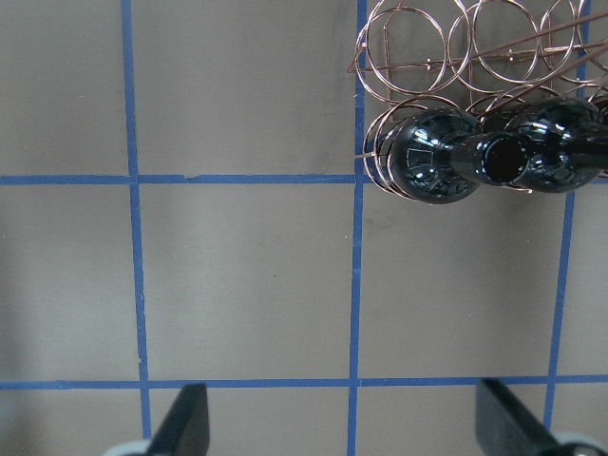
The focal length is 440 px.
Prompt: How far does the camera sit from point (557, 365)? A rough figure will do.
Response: ~52 cm

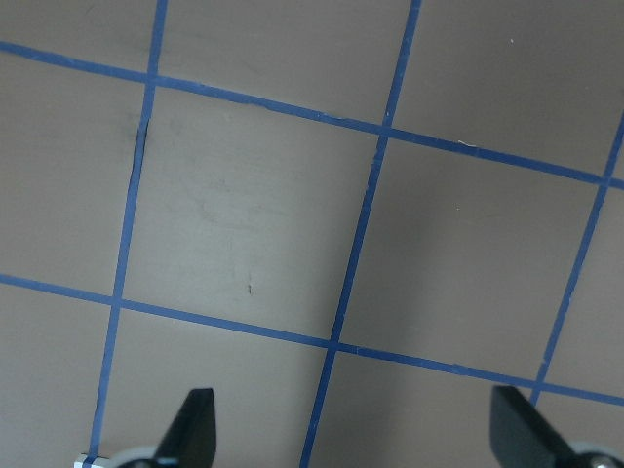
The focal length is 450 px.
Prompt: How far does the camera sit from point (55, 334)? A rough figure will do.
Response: ~49 cm

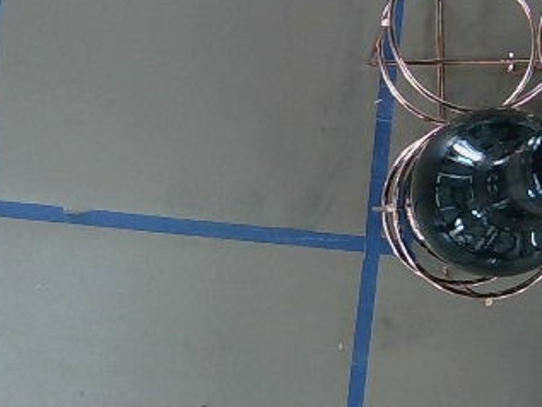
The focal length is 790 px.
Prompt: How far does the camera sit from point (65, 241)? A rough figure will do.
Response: ~49 cm

